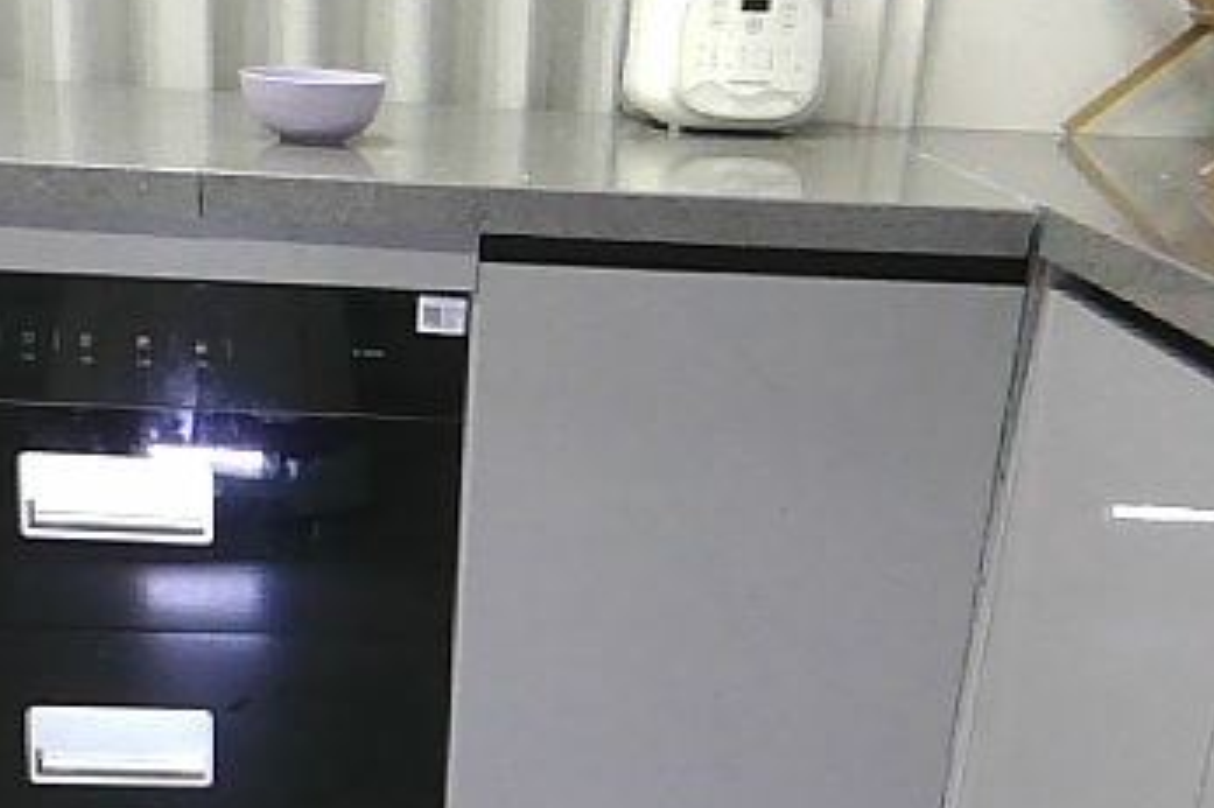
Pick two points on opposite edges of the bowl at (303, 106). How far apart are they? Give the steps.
Physical size ~ 11.2 cm
Edge pixels: (250, 106), (376, 106)
Size in the image = 376 - 250 = 126 px
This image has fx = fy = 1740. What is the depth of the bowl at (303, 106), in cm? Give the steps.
Depth = focal length * physical size / size in the image = 1740 * 11.2 / 126 = 154.7 cm
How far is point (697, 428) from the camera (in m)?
1.50
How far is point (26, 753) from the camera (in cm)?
152.6
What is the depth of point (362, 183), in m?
1.40
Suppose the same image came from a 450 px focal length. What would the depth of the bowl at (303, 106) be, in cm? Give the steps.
Depth = focal length * physical size / size in the image = 450 * 11.2 / 126 = 40.0 cm
